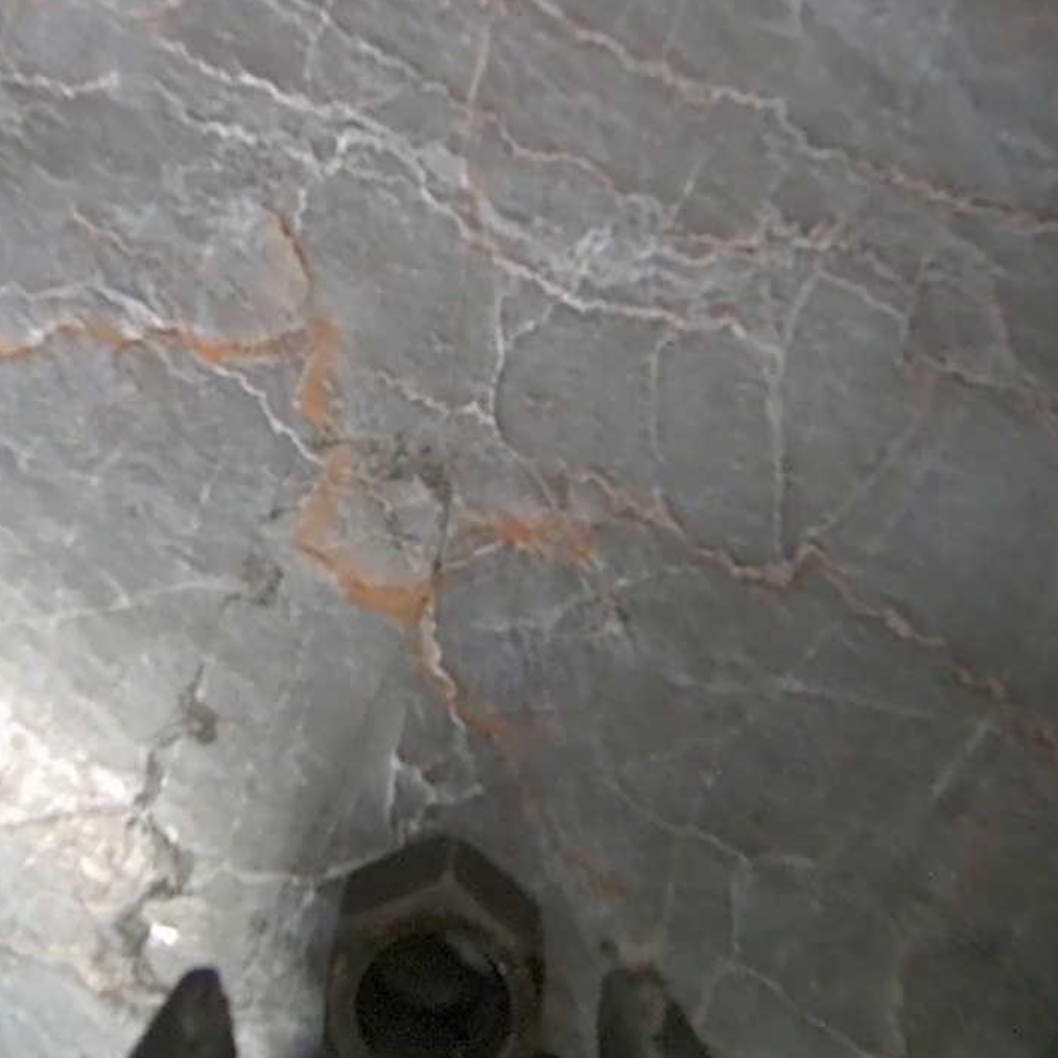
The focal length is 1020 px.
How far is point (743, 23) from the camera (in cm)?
9.7
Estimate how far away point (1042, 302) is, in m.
0.098
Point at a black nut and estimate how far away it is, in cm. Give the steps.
Pixel: (439, 926)
Edge pixels: (328, 977), (541, 977)
Apparent size = 541 - 328 = 213 px
Physical size ≈ 2.0 cm
Depth = focal length × physical size / apparent size = 1020 × 2.0 / 213 = 9.6 cm
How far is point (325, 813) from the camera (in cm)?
10.6
